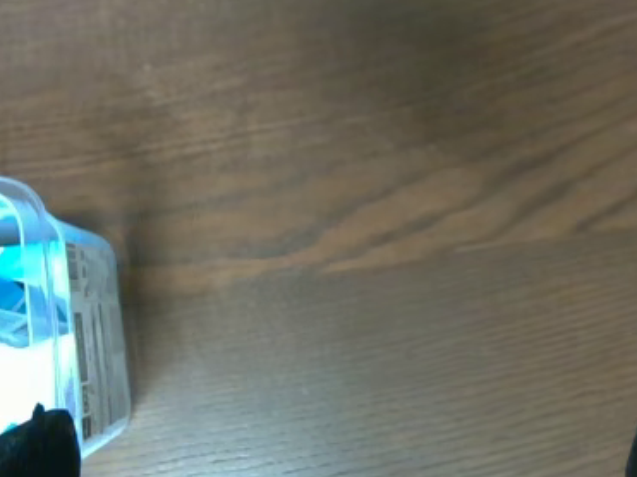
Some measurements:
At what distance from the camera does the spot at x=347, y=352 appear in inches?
~11.9 inches
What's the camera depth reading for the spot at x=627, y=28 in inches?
~12.3 inches
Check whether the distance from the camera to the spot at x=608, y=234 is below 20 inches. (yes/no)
yes
